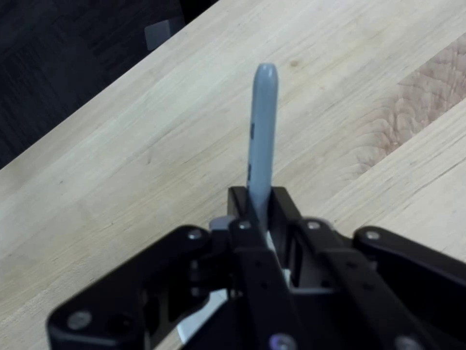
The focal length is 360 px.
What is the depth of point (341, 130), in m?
0.297
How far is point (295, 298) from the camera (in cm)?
9.4
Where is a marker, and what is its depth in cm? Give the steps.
Location: (263, 135)
Edge pixels: (249, 144), (273, 146)
Size in the image = sqrt((273 - 249)^2 + (146 - 144)^2) = 24 px
Real size: about 1.1 cm
Distance = focal length * real size / size in the image = 360 * 1.1 / 24 = 16.5 cm
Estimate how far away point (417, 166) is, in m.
0.290
